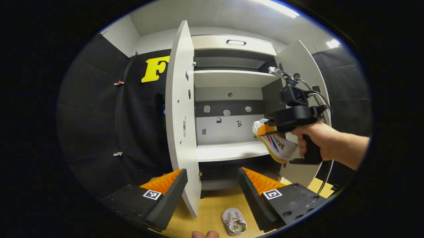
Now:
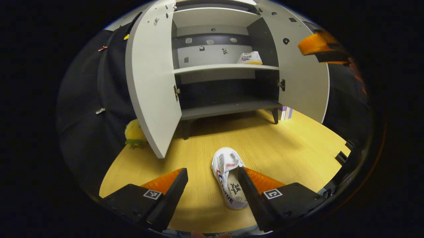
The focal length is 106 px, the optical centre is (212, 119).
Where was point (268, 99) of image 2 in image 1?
[271, 170]
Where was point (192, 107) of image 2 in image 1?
[208, 179]
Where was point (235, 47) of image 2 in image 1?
[249, 117]
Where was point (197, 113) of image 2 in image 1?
[213, 187]
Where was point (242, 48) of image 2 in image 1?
[255, 118]
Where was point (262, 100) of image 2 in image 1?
[266, 172]
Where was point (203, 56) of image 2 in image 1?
[219, 128]
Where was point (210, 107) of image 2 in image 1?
[224, 181]
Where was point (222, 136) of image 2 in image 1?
[230, 200]
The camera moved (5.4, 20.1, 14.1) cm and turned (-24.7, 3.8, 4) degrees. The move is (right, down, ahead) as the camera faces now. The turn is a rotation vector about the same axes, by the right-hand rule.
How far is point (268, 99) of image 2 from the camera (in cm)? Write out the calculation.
Match in image 1: (271, 170)
Lens distortion: too large to triangulate
Depth by eye ~ 49.5 cm
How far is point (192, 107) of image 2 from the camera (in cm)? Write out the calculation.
Match in image 1: (208, 179)
Lens distortion: too large to triangulate
Depth by eye ~ 49.4 cm
